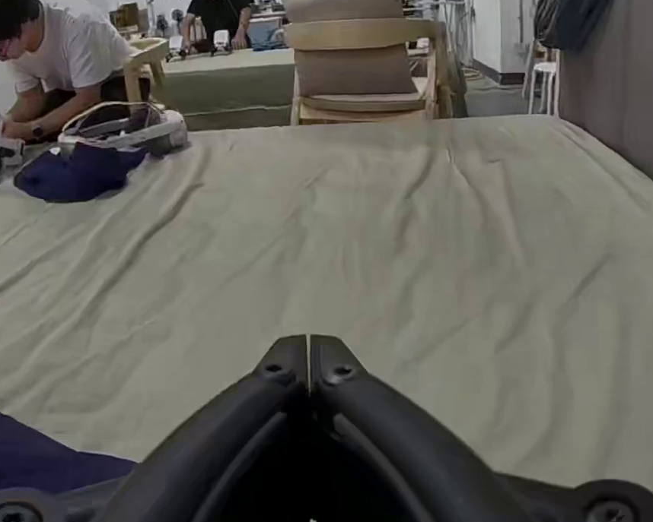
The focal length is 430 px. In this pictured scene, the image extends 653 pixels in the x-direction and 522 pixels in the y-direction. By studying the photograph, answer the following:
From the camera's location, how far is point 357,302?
17.92 inches

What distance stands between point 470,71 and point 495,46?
0.68 meters

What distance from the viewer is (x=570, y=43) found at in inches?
29.01

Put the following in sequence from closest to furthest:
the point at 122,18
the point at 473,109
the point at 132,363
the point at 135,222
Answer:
1. the point at 132,363
2. the point at 135,222
3. the point at 473,109
4. the point at 122,18

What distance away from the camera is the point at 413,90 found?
1354 millimetres

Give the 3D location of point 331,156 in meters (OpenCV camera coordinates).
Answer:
(0.010, -0.202, 0.826)

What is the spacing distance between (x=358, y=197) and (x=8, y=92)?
2.79m

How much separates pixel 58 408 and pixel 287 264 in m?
0.30

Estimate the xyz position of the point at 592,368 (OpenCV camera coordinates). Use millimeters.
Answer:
(233, 108, 339)

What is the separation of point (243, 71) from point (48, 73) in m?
1.05

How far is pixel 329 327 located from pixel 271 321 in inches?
2.32

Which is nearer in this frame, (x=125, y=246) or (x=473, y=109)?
(x=125, y=246)

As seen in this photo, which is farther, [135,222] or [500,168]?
[500,168]

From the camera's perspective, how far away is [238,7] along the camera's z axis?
9.273ft

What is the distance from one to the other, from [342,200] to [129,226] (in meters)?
0.33

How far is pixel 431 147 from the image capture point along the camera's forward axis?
831 millimetres

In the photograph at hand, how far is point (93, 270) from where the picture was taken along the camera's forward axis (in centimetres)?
51.7

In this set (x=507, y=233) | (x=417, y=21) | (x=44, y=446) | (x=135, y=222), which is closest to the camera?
(x=44, y=446)

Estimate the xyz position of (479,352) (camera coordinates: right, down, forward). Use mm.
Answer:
(137, 87, 379)

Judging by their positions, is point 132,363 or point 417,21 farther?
point 417,21

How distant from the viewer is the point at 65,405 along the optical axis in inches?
13.28

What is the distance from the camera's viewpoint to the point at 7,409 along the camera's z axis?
322mm

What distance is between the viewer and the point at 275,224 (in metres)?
0.60
